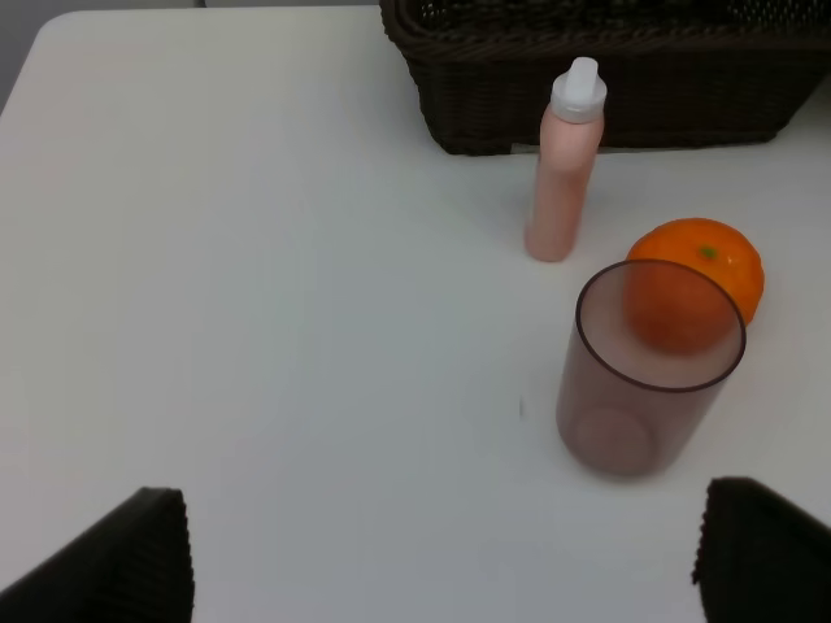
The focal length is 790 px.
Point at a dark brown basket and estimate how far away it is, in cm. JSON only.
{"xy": [699, 72], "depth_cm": 47.5}
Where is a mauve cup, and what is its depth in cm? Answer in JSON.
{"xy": [636, 396], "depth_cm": 32.3}
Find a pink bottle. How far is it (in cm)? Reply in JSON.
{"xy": [573, 120], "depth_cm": 41.2}
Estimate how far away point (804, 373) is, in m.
0.44
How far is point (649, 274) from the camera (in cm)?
35.8
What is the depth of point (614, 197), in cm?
51.9
